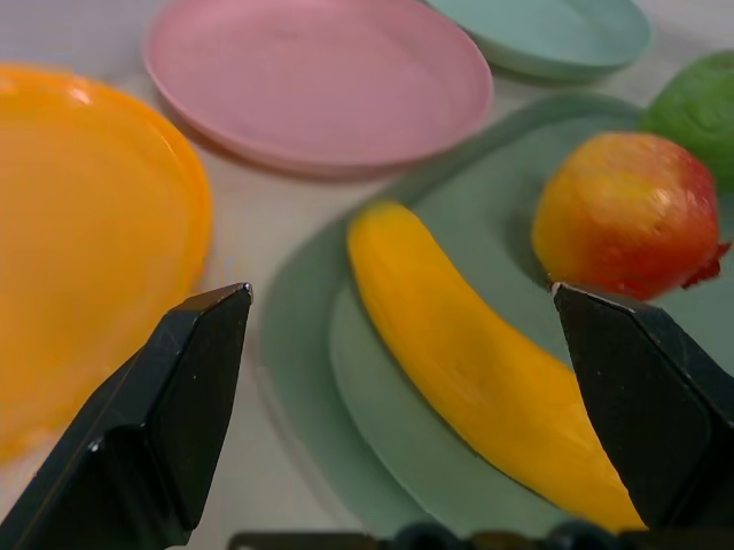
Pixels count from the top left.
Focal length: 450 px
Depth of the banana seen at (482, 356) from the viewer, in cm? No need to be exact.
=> Roughly 14 cm
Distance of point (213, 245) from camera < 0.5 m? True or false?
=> True
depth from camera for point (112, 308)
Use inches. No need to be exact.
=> Roughly 6 in
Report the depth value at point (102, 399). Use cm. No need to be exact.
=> Roughly 6 cm
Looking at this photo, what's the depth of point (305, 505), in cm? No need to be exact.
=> Roughly 14 cm
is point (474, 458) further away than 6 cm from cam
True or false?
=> True
